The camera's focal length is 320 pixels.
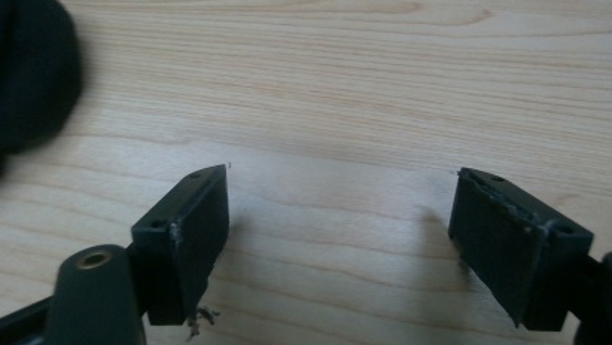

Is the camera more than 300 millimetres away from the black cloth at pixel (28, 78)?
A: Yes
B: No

B: No

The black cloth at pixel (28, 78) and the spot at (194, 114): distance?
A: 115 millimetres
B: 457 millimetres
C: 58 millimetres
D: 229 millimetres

C: 58 millimetres

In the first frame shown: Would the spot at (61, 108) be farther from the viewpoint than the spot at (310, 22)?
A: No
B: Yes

A: No

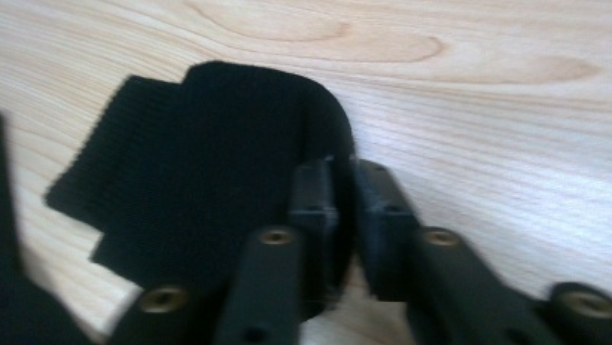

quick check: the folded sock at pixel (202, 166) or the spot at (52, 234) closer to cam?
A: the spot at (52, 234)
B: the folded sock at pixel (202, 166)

B: the folded sock at pixel (202, 166)

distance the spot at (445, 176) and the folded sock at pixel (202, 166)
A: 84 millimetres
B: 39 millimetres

A: 84 millimetres

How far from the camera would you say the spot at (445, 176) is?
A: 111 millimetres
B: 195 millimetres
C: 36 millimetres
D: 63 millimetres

A: 111 millimetres

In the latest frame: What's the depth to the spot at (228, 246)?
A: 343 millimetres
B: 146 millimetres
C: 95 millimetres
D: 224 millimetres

C: 95 millimetres

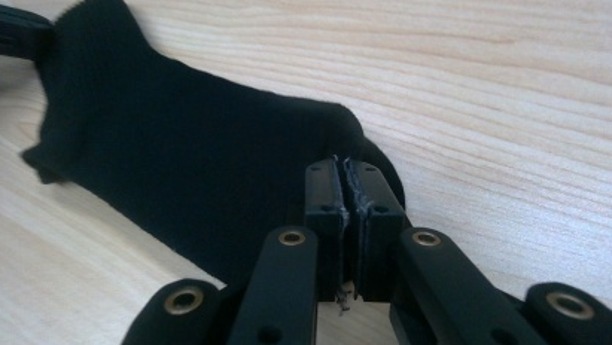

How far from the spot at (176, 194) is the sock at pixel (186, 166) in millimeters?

15 millimetres

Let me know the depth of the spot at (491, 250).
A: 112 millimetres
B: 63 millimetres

A: 112 millimetres

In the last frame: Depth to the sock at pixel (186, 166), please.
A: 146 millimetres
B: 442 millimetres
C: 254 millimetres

A: 146 millimetres

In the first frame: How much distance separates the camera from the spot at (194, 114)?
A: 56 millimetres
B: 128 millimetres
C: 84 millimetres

B: 128 millimetres

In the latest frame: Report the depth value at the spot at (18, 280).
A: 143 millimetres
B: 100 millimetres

A: 143 millimetres

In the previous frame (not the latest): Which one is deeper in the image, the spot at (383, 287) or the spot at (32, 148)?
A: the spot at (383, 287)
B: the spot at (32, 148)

B: the spot at (32, 148)

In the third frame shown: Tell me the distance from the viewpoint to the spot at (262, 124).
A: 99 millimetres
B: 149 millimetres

B: 149 millimetres

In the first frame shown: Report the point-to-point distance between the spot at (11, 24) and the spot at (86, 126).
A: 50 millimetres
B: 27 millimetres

A: 50 millimetres

